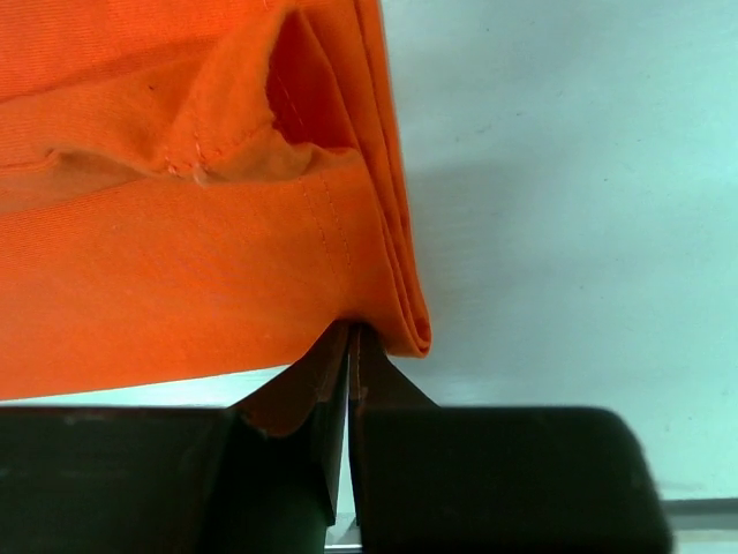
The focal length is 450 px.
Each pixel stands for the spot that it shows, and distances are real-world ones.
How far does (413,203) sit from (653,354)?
0.345 feet

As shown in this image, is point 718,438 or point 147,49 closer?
point 147,49

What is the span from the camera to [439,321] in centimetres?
15.1

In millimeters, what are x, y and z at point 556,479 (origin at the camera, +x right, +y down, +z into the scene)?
(14, 14, 32)

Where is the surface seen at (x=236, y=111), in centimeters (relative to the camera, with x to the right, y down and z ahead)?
(-2.8, -3.6, 9.5)

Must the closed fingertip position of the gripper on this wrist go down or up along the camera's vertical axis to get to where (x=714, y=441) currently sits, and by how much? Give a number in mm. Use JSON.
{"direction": "down", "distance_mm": 50}

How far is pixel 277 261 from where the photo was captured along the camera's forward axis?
12.9 cm

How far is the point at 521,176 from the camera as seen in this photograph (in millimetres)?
117

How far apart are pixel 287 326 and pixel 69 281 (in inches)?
2.69

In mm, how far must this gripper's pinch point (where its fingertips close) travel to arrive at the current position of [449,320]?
33

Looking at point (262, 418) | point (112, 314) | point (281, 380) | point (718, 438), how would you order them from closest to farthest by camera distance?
point (262, 418), point (281, 380), point (112, 314), point (718, 438)

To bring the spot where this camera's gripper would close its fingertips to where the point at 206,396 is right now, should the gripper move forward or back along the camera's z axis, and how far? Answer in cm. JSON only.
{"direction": "forward", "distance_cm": 2.9}

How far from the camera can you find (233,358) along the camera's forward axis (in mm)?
158

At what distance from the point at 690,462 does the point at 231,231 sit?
219 mm

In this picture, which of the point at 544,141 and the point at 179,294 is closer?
the point at 544,141

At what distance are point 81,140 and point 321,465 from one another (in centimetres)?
9.0

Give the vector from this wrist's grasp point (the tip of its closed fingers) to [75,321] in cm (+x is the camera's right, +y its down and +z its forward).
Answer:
(-9.2, -0.4, 0.1)

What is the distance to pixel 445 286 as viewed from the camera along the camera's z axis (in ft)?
0.466

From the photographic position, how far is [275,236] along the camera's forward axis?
0.408 ft

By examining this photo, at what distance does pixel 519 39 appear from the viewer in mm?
97

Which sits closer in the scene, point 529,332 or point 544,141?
point 544,141

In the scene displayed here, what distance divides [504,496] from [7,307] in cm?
17.2

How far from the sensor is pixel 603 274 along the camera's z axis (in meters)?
0.136

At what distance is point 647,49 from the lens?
0.320ft

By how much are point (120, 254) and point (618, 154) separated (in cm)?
13.9

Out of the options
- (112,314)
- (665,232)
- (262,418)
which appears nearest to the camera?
(262,418)

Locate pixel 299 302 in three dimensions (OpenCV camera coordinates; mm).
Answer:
(-21, 6, 138)
